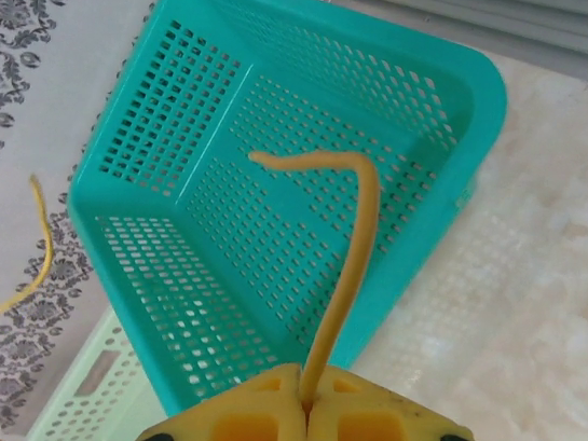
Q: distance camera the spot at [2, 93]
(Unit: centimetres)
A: About 37.7 centimetres from the camera.
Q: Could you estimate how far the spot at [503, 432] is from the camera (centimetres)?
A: I'd say 23.5 centimetres.
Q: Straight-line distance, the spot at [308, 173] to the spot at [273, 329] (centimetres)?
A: Around 13.5 centimetres.
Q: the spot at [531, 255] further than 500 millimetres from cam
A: No.
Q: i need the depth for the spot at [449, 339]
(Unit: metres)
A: The camera is 0.266 metres from the spot at [449, 339].
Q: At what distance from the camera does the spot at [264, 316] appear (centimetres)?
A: About 36.2 centimetres from the camera.
